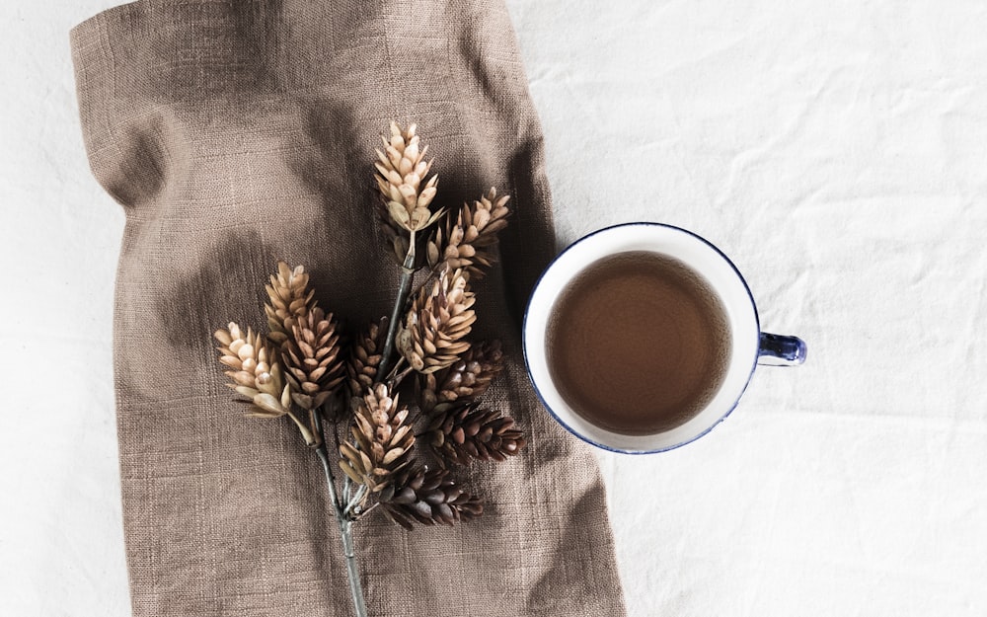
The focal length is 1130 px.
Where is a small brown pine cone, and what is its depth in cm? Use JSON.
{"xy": [377, 441], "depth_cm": 39.8}
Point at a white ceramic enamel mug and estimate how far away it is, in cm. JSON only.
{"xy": [713, 274], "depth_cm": 45.8}
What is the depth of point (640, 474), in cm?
51.2
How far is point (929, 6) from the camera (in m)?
0.507
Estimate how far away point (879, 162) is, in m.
0.509
